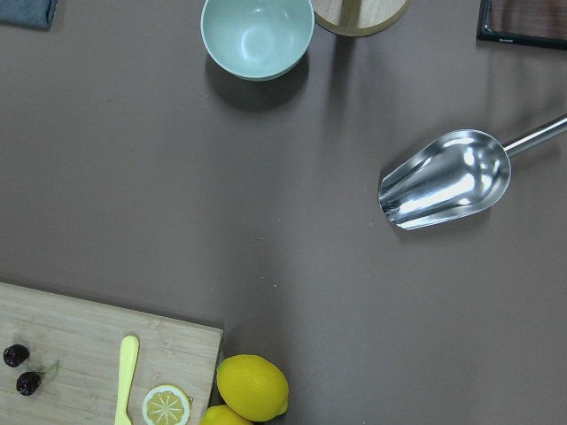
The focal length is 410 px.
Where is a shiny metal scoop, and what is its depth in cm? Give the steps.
Position in the image: (457, 176)
Opposite edges: (463, 130), (488, 206)
Span in the image = sqrt((488 - 463)^2 + (206 - 130)^2) = 80 px
True span ≈ 9.3 cm
Depth = focal length * true span / span in the image = 410 * 9.3 / 80 = 47.7 cm
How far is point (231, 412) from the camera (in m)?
0.474
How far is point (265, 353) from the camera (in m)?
0.515
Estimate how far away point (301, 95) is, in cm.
53.0
